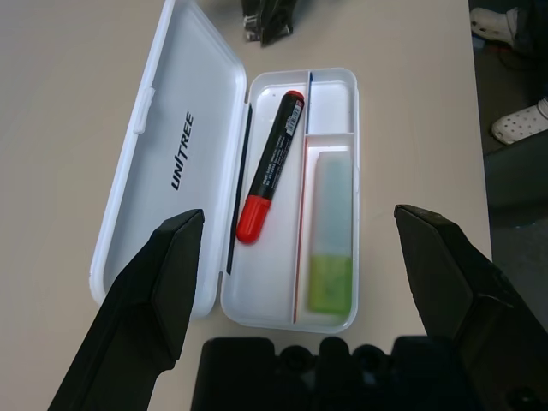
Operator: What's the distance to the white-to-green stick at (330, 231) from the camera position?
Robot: 0.227 m
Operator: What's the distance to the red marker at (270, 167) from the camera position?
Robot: 0.244 m
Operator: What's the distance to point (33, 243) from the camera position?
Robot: 0.266 m
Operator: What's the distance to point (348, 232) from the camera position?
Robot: 0.225 m
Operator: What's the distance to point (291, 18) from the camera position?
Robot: 0.303 m
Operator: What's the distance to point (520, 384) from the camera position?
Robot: 0.065 m
